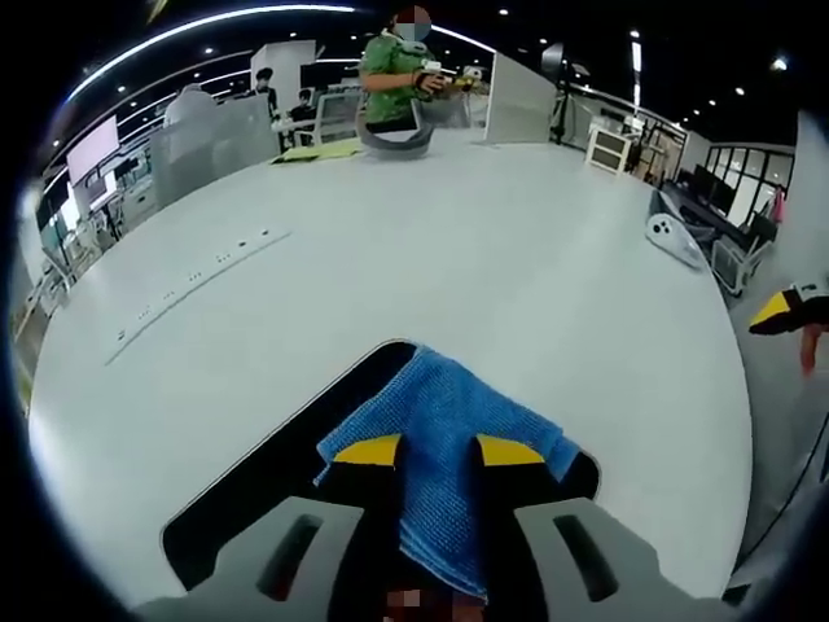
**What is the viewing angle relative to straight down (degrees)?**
roughly 46°

